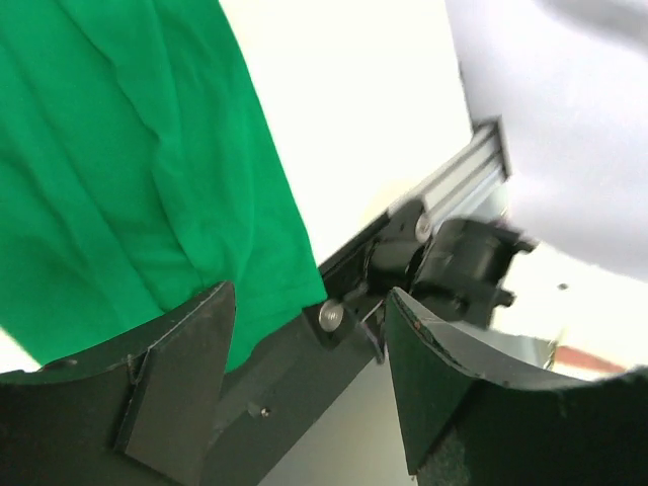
> If you stretched a string from pixel [94, 19] straight to the metal rail at [456, 173], how long would it be, in m? A rough figure will do.
Close to 0.42 m.
> If you stretched a string from pixel [302, 456] straight to pixel [401, 51], how long would it be, in m? A rough figure will do.
Close to 0.43 m.
> If you stretched a string from pixel [205, 46] straight to pixel [249, 311], how long would it be, in m? A rough figure will do.
Close to 0.20 m.
